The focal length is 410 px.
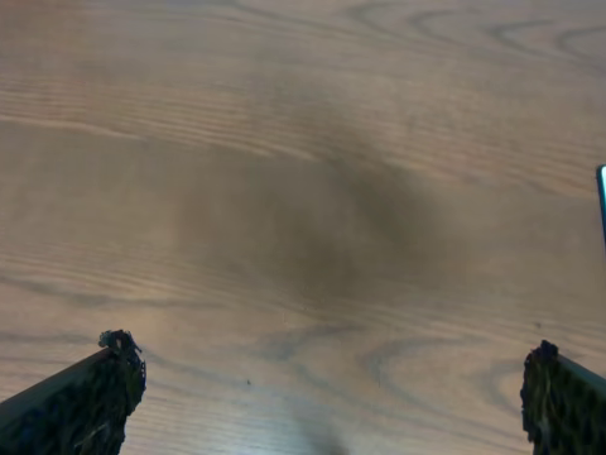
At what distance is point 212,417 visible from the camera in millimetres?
383

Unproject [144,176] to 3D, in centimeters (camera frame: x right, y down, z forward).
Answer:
(-18.1, -5.9, 48.4)

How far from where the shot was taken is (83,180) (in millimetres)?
485

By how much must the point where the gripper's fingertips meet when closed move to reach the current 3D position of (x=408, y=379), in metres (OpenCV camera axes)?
(0.096, 0.112, 0.291)

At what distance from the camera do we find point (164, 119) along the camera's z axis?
51.4cm

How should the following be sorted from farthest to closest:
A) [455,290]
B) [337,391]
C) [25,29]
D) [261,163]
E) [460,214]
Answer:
[25,29] → [261,163] → [460,214] → [455,290] → [337,391]

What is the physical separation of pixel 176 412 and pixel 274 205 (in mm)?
227

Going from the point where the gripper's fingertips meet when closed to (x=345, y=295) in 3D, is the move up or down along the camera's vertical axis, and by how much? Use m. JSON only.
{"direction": "down", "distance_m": 0.036}

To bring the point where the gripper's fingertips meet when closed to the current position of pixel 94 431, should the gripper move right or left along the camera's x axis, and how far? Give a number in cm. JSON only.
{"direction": "left", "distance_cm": 4.9}

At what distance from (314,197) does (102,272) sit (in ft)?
0.78

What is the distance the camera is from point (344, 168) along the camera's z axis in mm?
478

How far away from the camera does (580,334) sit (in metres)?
0.39

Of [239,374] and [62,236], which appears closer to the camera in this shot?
[239,374]

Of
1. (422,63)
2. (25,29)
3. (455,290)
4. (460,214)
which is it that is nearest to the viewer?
(455,290)

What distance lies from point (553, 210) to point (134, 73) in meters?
0.54

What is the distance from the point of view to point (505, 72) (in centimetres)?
52.4

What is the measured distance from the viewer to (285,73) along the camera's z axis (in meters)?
0.54

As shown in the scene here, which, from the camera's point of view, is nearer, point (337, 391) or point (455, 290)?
point (337, 391)

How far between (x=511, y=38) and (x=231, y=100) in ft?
1.29

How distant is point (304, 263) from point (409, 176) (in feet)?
0.53

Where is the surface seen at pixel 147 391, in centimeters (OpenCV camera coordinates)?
(-14.6, 15.4, 39.4)

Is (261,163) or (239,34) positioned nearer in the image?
(261,163)

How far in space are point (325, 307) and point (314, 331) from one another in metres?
0.03

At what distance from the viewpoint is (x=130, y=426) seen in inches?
15.12

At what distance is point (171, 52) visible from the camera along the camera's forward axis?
1.826 feet

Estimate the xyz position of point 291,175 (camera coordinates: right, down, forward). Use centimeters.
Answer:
(-1.3, -6.0, 47.7)

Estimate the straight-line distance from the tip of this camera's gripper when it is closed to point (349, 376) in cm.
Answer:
31.7
